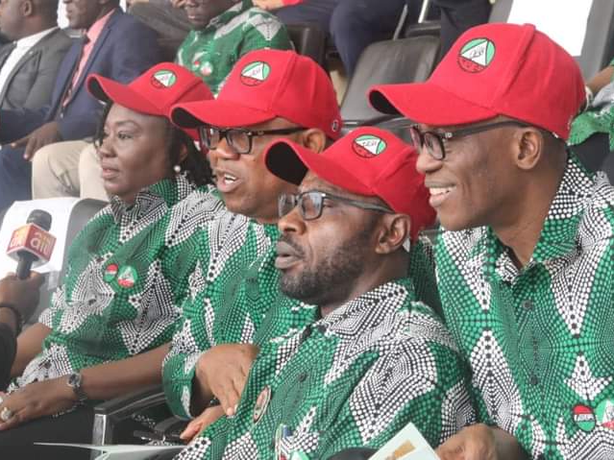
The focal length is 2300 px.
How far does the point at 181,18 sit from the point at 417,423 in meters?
8.97

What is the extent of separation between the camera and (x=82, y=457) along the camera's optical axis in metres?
6.13

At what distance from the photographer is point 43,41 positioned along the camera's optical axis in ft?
43.5

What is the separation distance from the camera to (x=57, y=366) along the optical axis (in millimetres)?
6841

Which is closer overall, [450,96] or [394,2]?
[450,96]

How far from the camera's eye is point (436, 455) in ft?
11.5

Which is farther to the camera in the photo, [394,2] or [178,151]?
[394,2]

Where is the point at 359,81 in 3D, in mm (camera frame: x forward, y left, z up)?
(10554, -242, 683)

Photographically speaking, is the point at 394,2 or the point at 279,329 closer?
the point at 279,329

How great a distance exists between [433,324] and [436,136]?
408 mm

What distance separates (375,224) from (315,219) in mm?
130

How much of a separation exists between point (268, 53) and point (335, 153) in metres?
1.02

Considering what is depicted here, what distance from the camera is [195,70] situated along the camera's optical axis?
10469 millimetres

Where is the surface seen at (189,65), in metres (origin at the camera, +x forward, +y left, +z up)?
(10.70, 0.54, 0.76)

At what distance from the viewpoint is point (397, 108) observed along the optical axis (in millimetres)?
4449

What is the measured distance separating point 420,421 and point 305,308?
1.16 m

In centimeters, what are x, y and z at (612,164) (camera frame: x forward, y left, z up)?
(660, -88, 19)

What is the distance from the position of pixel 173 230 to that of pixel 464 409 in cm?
235

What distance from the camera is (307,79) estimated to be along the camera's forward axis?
5938mm

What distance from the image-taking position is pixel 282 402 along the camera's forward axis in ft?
15.3

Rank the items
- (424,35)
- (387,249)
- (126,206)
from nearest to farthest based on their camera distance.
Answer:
(387,249) → (126,206) → (424,35)

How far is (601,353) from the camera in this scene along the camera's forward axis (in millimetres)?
3931

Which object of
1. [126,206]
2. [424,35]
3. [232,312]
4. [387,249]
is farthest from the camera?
[424,35]
